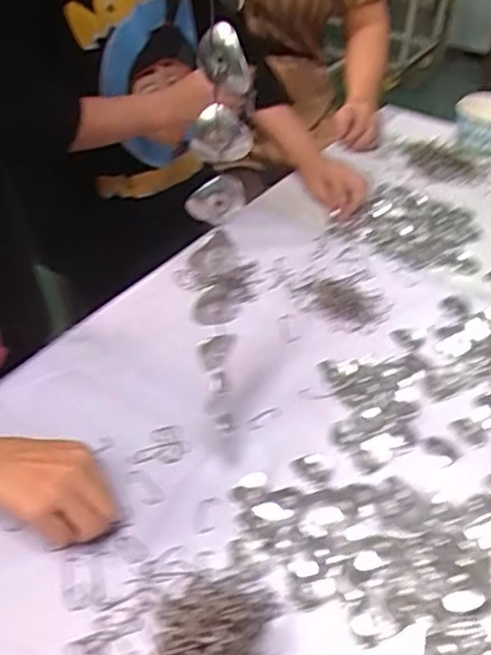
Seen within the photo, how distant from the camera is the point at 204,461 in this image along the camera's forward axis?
626 millimetres

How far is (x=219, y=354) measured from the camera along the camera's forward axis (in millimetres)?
535

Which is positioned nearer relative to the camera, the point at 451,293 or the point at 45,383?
the point at 45,383

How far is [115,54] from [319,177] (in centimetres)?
34.0

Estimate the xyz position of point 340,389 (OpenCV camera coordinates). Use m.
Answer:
(0.101, 0.066, 0.709)

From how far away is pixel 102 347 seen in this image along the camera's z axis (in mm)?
732

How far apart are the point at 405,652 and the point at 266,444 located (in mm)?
217

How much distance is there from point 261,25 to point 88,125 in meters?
0.664

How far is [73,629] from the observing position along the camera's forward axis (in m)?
0.508

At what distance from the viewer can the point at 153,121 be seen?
2.881 ft

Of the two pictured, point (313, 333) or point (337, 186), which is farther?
point (337, 186)

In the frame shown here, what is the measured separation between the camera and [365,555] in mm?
565

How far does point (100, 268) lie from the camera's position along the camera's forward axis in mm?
1102

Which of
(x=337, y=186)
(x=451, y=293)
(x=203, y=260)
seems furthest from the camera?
(x=337, y=186)

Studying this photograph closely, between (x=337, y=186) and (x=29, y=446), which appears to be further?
(x=337, y=186)

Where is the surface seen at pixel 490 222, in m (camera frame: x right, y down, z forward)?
(0.372, -0.159, 1.003)

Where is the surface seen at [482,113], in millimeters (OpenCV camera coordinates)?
(418, -377, 1165)

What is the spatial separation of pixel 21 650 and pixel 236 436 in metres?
0.249

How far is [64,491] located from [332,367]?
32.8 cm

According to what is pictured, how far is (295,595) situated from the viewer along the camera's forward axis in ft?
1.744

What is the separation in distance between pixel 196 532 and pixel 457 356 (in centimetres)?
36.8

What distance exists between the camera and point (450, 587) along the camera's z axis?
0.524 m

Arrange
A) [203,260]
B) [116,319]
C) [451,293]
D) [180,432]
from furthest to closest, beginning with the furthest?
[451,293], [116,319], [180,432], [203,260]
